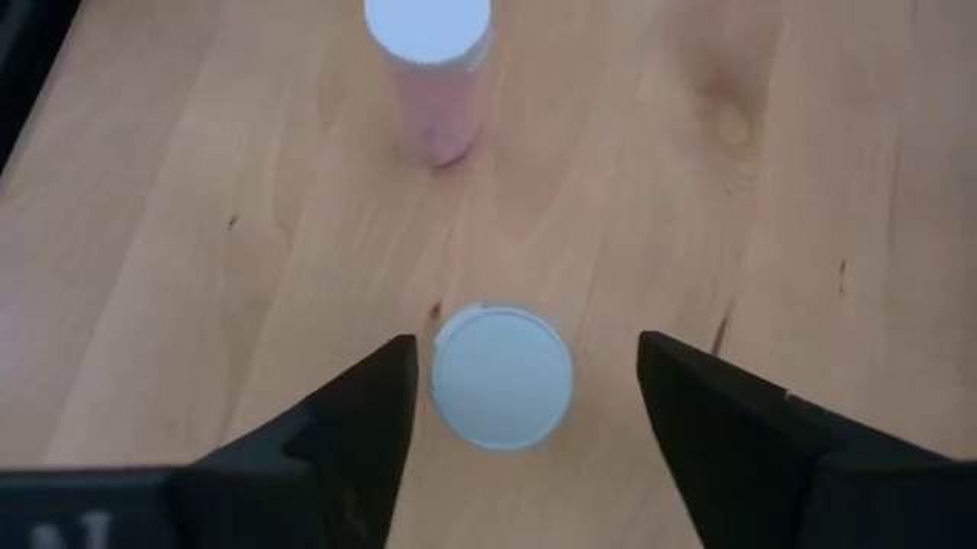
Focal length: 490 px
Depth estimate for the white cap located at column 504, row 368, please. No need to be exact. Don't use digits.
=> Nine centimetres.
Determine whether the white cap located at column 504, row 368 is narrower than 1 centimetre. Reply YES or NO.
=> NO.
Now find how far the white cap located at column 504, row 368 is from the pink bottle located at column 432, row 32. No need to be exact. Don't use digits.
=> Seven centimetres.
